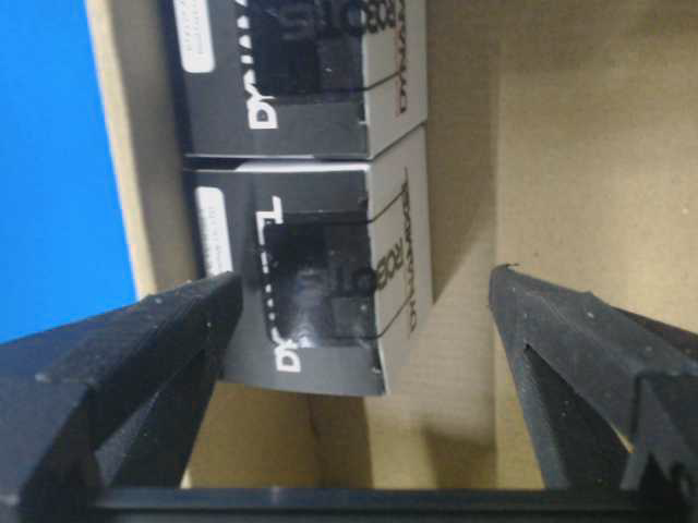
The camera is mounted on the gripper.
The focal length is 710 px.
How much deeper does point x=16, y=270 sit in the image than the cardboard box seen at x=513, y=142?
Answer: around 8.1 cm
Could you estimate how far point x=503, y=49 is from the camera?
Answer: around 18.4 cm
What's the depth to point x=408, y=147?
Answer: around 18.6 cm
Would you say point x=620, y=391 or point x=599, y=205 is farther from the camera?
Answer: point x=599, y=205
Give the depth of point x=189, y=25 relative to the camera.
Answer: around 16.6 cm
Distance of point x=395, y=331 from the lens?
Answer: around 18.6 cm
